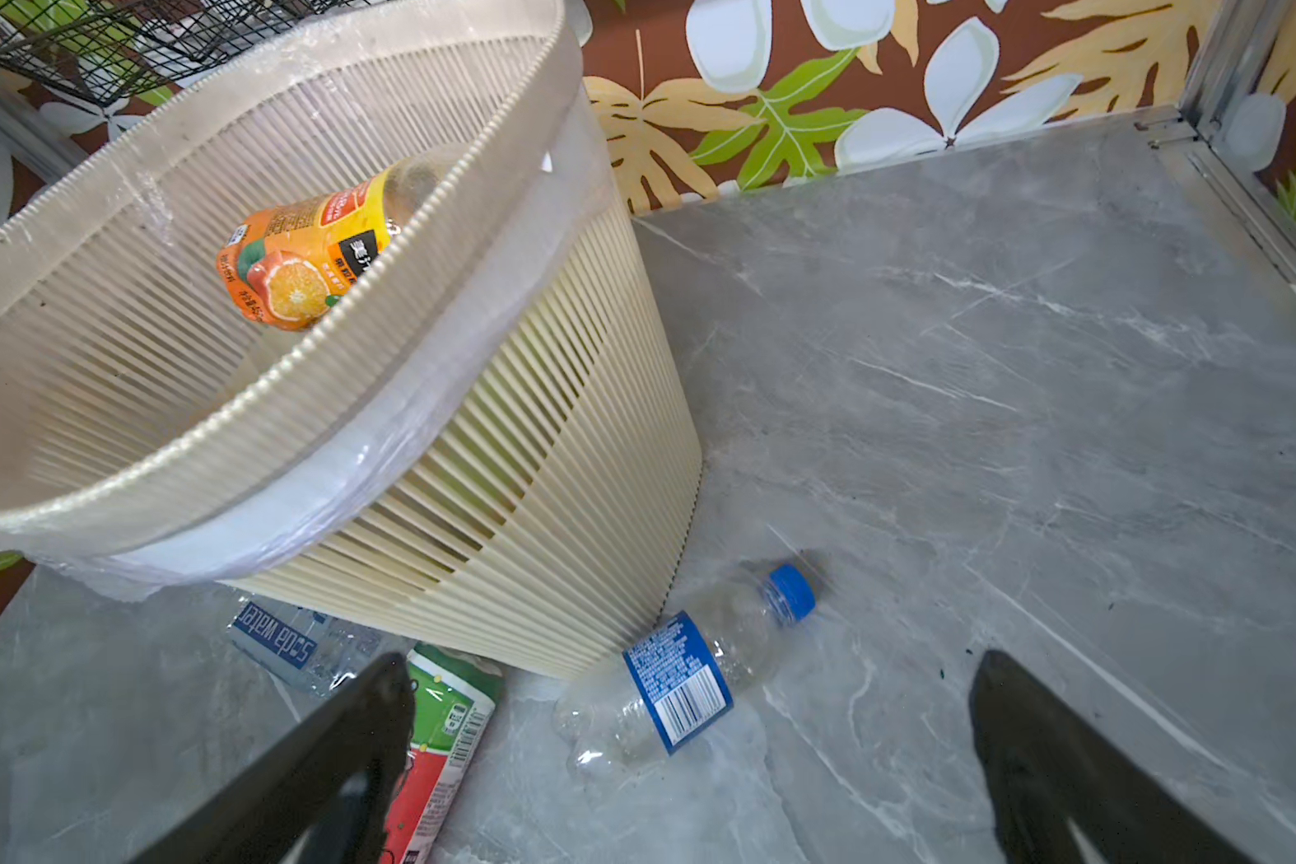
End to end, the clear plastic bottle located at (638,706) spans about 15.3 centimetres.
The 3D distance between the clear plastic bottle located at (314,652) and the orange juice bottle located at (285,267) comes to 24.2 centimetres.
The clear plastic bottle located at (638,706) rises 6.6 centimetres from the floor.
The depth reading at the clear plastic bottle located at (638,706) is 28.7 centimetres.
